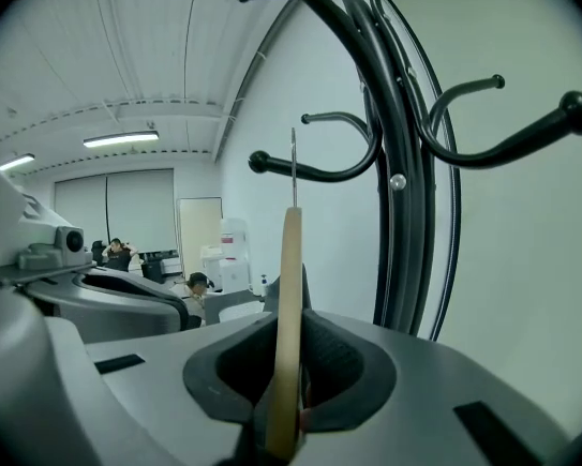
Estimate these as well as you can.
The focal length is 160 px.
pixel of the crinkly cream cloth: not in frame
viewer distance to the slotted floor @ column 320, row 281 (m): no slotted floor in this image
